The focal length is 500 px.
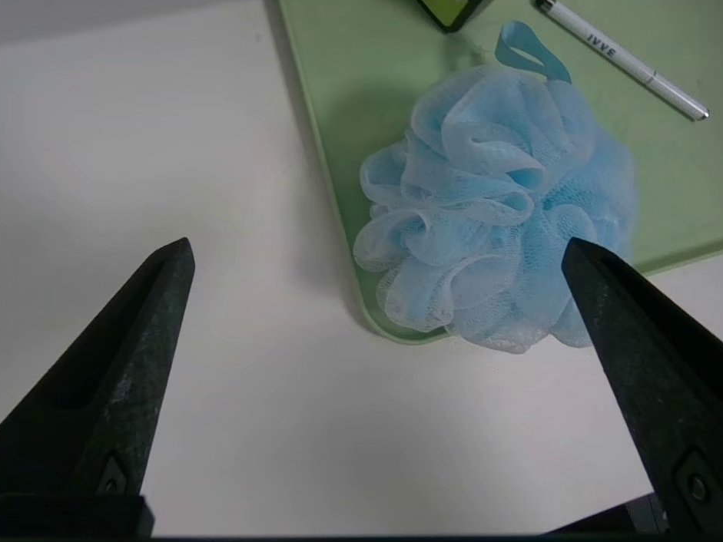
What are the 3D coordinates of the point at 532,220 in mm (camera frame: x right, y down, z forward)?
(72, -21, 213)

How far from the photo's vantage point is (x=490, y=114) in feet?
0.69

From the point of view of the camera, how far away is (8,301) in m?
0.26

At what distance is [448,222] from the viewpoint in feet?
0.69

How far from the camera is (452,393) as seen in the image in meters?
0.31

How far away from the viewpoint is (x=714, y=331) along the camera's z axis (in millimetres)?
349

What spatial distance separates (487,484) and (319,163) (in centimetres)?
22.6

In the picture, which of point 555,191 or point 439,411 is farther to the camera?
point 439,411

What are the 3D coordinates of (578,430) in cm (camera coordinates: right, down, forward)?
(14.0, 10.3, 32.9)

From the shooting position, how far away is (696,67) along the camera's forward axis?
13.70 inches

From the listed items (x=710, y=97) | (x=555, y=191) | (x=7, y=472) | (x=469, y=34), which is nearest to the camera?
(x=7, y=472)

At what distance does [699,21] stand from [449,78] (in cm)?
23.2

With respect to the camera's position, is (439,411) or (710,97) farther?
(710,97)

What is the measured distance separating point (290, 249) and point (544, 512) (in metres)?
0.23

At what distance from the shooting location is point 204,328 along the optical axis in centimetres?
28.3

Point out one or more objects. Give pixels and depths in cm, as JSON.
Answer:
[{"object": "pouf", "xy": [493, 199], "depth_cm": 20.6}]

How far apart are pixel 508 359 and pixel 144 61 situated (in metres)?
0.28

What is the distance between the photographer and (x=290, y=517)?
0.956ft
